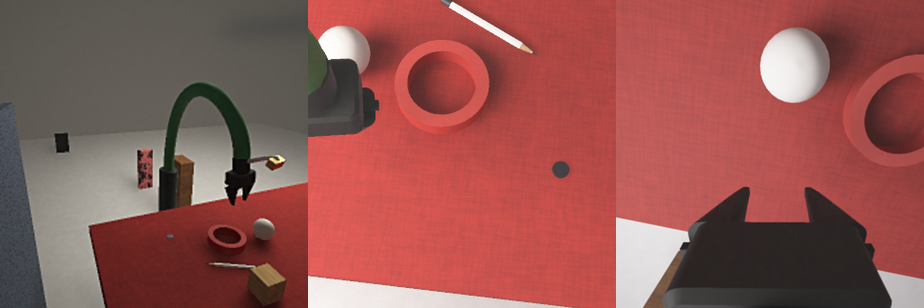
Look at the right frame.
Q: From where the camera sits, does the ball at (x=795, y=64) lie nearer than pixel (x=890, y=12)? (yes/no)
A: yes
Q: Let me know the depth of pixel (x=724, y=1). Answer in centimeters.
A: 18.5 cm
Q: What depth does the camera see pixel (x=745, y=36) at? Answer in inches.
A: 7.6 in
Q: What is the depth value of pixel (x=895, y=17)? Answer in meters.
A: 0.177 m
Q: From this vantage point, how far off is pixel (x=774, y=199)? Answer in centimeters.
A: 25.7 cm
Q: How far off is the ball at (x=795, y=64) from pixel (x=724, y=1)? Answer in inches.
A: 4.1 in
